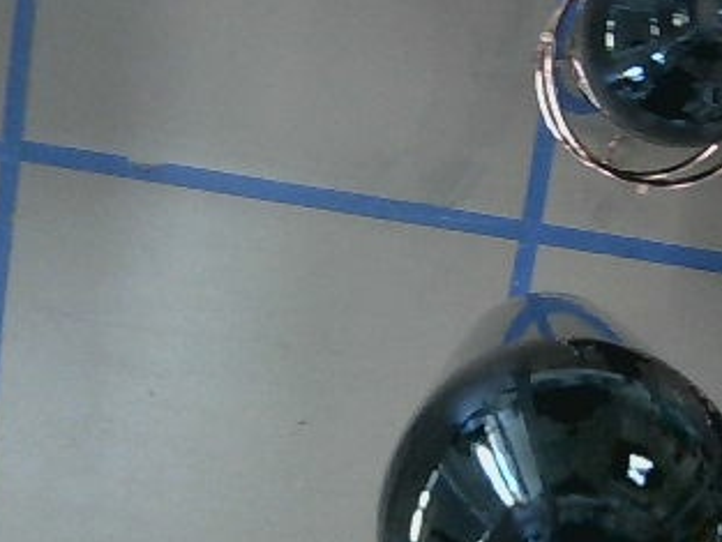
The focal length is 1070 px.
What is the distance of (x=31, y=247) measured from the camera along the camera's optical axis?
20.93 inches

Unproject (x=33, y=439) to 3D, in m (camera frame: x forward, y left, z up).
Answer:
(0.547, 0.158, -0.082)

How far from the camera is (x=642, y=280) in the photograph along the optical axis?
0.49 m

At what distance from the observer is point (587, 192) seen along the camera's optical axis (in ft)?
1.62

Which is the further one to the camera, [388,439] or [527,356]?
[388,439]

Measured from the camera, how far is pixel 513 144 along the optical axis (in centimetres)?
49.4

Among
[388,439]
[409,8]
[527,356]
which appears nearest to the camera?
[527,356]

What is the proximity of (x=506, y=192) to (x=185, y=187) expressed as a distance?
0.15m

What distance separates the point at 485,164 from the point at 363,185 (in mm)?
58

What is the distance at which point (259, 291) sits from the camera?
52.1 cm

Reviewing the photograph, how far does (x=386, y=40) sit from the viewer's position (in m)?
0.49

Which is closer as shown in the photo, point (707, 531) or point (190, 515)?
point (707, 531)

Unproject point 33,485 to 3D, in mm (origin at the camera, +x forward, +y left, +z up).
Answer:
(550, 159, -106)

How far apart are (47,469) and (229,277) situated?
0.437ft

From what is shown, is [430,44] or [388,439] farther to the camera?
[388,439]

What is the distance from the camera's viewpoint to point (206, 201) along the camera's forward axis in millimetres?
517

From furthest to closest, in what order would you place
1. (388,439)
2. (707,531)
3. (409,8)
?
(388,439), (409,8), (707,531)

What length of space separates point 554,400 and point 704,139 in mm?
163

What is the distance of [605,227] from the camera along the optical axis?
49.4 centimetres

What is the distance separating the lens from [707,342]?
496 mm

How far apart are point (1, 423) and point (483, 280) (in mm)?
245

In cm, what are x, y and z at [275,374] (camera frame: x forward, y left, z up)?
(52.6, 4.0, -5.0)

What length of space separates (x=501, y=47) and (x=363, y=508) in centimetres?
23.3
